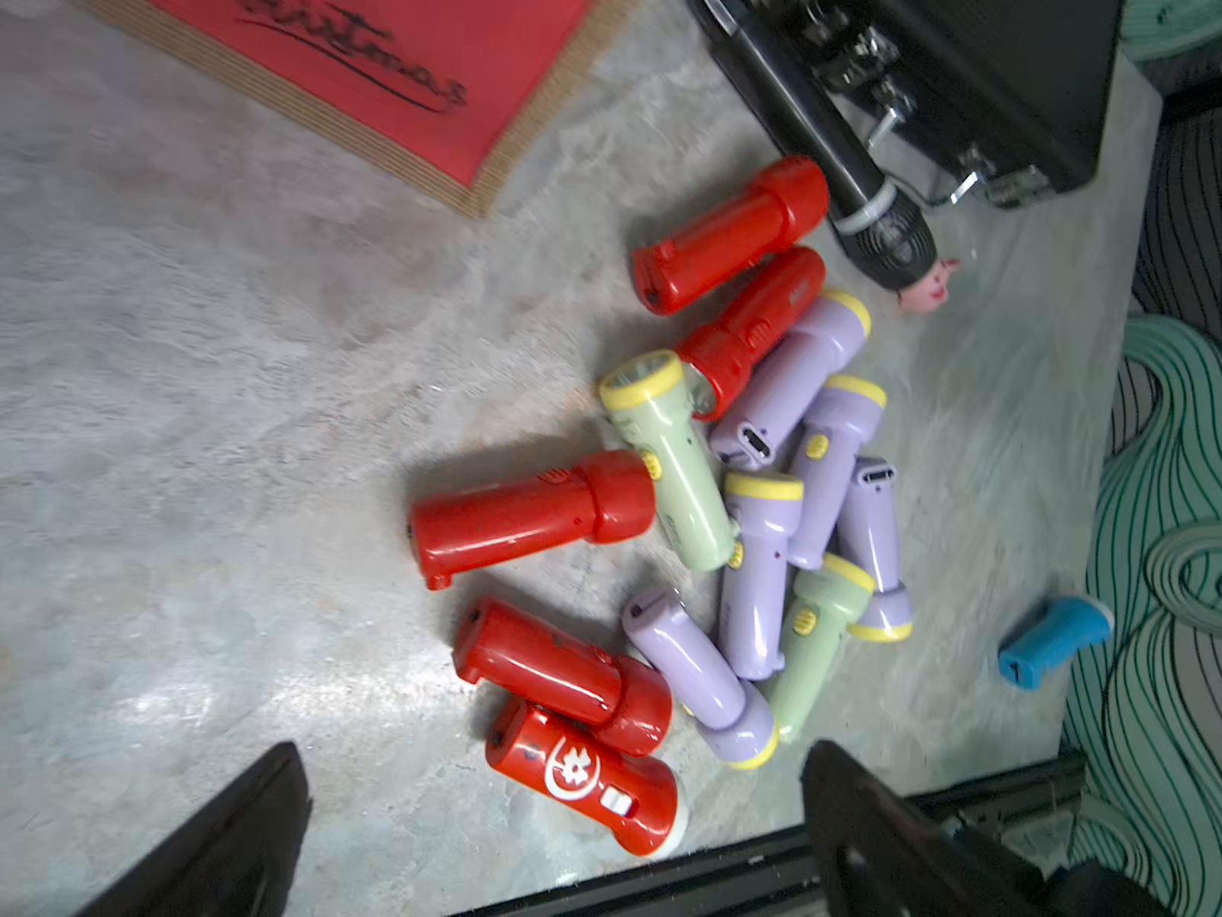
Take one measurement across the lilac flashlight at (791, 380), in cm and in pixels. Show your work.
True size ≈ 12.6 cm
Opposite edges: (727, 464), (855, 298)
Size in pixels = √((855 − 727)² + (464 − 298)²) = 210 px
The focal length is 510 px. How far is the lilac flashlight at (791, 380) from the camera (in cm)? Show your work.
Depth = focal length × true size / size in pixels = 510 × 12.6 / 210 = 30.6 cm
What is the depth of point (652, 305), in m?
0.300
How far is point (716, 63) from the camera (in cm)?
31.4
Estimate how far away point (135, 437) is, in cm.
21.0
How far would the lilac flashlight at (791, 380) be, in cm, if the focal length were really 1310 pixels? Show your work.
Depth = focal length × true size / size in pixels = 1310 × 12.6 / 210 = 78.6 cm
